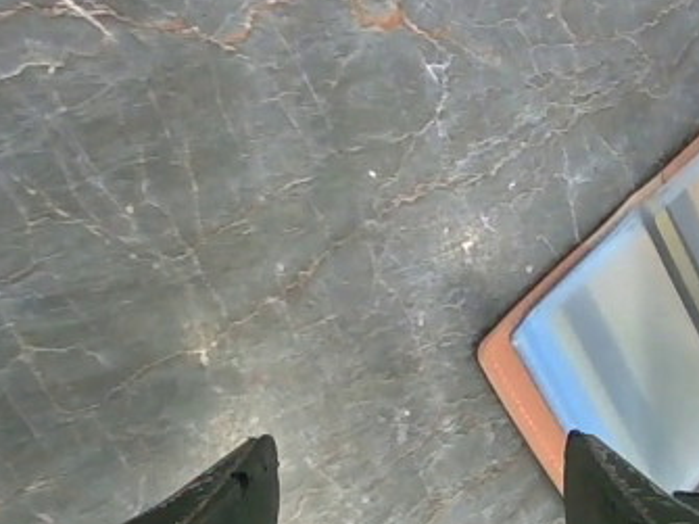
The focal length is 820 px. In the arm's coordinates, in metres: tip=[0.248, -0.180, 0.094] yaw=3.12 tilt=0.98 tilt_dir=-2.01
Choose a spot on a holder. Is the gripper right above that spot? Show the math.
Holder: pixel (668, 320)
Spot straight below the gripper: (259, 424)
Gap right in the picture: about 0.147 m
Gap up in the picture: about 0.031 m
Picture right, in the arm's axes = (cos(yaw), sin(yaw)) = (cos(3.12), sin(3.12)) = (-1.000, 0.022)
Picture up, in the arm's axes = (-sin(yaw), cos(yaw)) = (-0.022, -1.000)
Move = gap right * picture right + gap up * picture up = 0.147 * (-1.000, 0.022) + 0.031 * (-0.022, -1.000) = (-0.148, -0.028) m
Target = tip + move = (0.248, -0.180) + (-0.148, -0.028) = (0.100, -0.208) m
Distance to move = sqrt((-0.148)^2 + (-0.028)^2) = 0.151 m
Lined up (within 0.02 m)? 0.151 >= 0.02, so no
